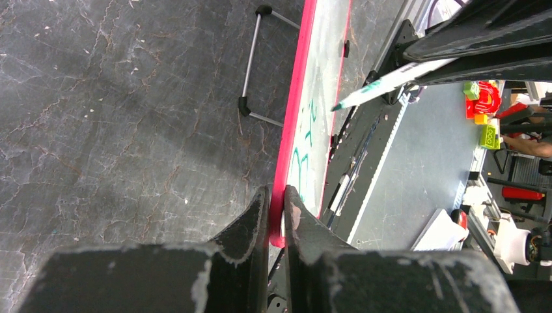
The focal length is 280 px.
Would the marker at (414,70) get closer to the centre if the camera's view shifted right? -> Yes.
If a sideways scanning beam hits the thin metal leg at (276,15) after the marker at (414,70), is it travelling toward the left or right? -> Left.
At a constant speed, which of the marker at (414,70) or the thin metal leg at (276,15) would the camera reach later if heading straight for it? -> The thin metal leg.
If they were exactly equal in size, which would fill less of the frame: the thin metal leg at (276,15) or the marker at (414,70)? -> The thin metal leg.
